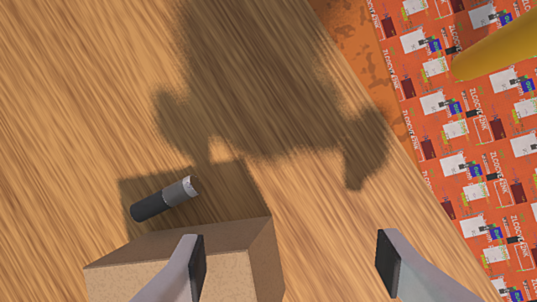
### Should you shift left or right to be lined up with the point at [27, 157]?
Going by the photo, left.

### lateral delta fingertips to the battery at [165, 199]
Probably 3.1 inches left.

### The gripper should point straight at the box at [228, 260]. How far must it move in each in-plane direction?
Move the gripper 1.2 inches left and 0.2 inches down.

